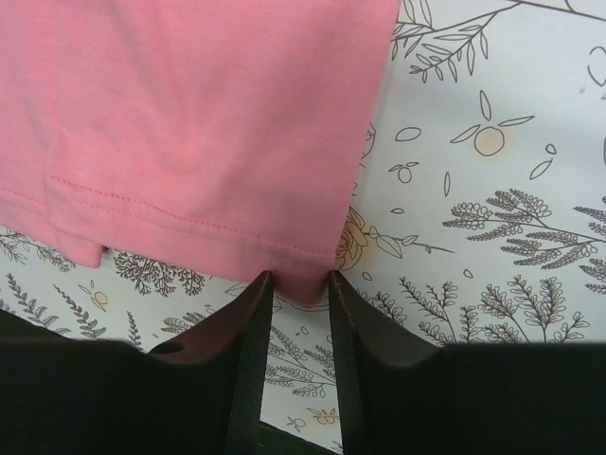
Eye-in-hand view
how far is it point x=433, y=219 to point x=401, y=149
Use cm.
Around 2.8 centimeters.
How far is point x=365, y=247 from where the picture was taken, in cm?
The camera is 14.4 centimeters from point x=365, y=247.
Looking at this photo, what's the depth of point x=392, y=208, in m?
Around 0.135 meters.
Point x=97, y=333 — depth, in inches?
It's about 7.8 inches away.
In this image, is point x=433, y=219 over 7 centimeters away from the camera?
yep
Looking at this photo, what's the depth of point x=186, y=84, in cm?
Depth: 13.1 centimeters.
